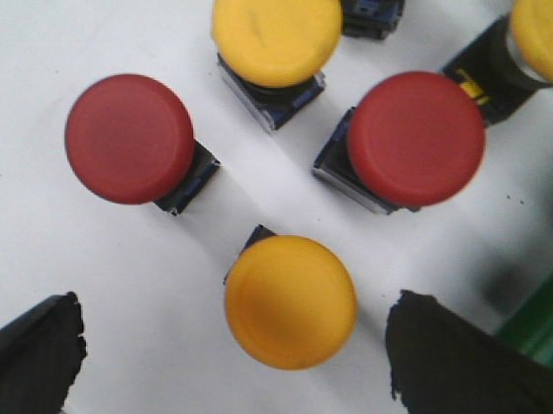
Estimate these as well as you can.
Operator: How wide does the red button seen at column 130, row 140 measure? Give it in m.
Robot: Close to 0.037 m.
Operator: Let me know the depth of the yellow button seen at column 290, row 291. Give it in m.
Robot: Estimated at 0.137 m.
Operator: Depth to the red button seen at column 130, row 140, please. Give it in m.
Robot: Looks like 0.141 m.
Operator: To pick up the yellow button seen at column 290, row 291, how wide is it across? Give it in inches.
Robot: I'd put it at 1.5 in.
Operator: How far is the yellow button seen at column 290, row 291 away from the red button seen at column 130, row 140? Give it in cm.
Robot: They're about 6.3 cm apart.
